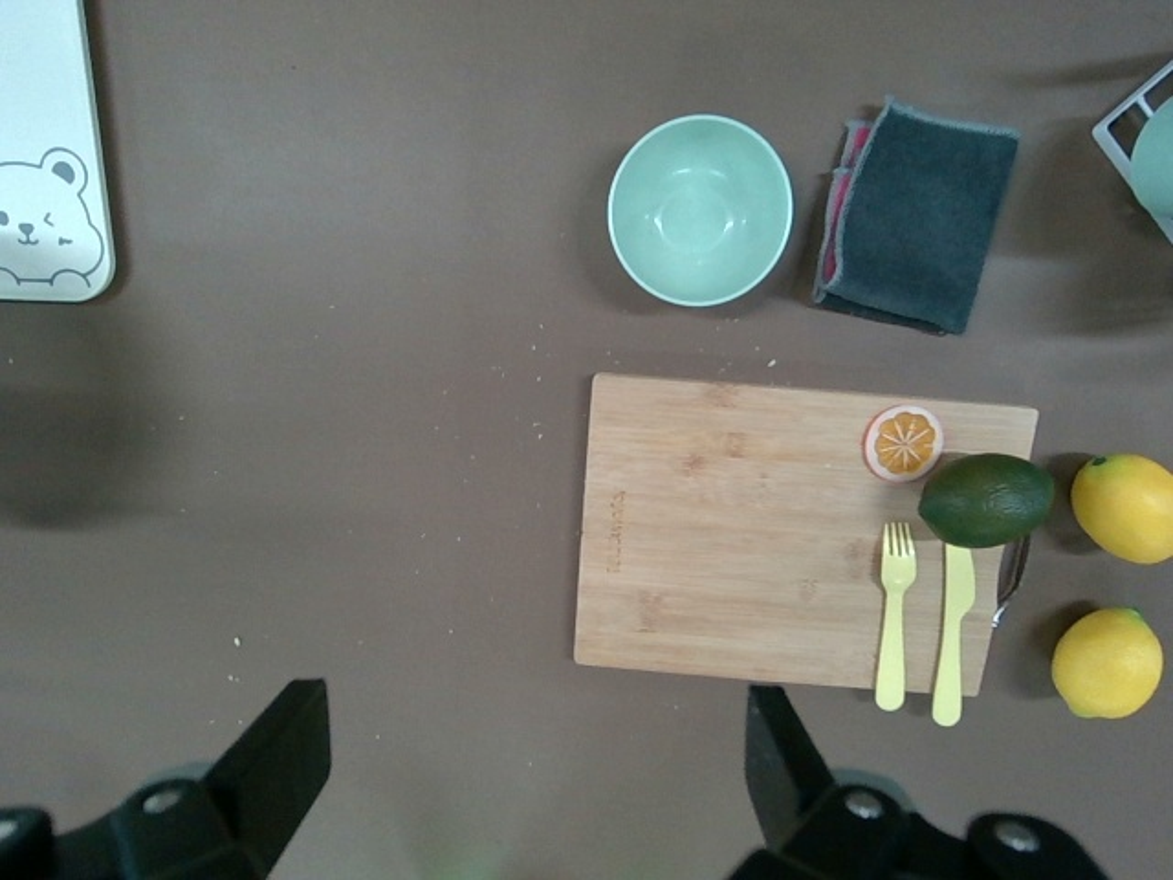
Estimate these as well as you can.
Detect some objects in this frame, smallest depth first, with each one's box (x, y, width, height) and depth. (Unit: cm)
green avocado: [918, 453, 136, 95]; 47.1 cm
folded dark green cloth: [814, 101, 205, 233]; 48.5 cm
yellow lemon: [1070, 455, 103, 110]; 48.9 cm
mint green bowl: [608, 116, 186, 190]; 49.7 cm
yellow lemon: [1052, 609, 112, 110]; 51.2 cm
orange slice: [863, 405, 81, 77]; 51.9 cm
yellow fork: [876, 522, 40, 189]; 53.2 cm
white bear tray: [0, 0, 114, 302]; 53.5 cm
yellow knife: [931, 544, 44, 182]; 54.3 cm
wooden cutting board: [576, 374, 461, 321]; 54.7 cm

